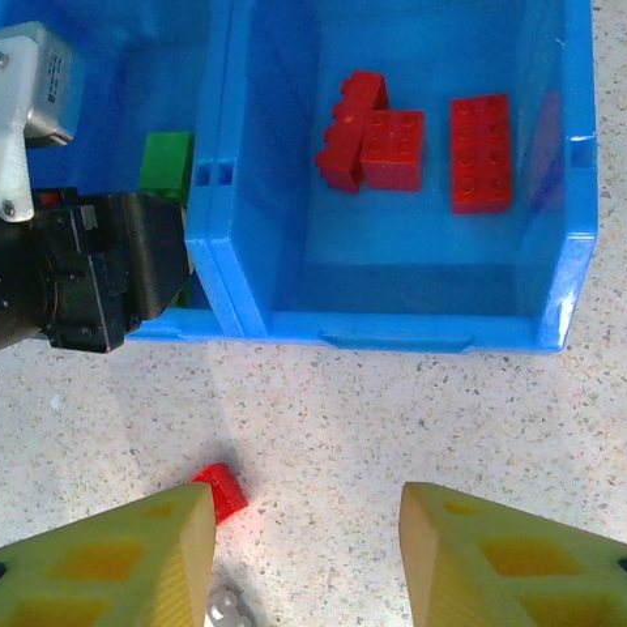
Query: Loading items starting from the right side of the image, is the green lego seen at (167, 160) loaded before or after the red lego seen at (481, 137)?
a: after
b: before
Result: a
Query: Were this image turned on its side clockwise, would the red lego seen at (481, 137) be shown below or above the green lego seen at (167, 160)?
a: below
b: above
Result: a
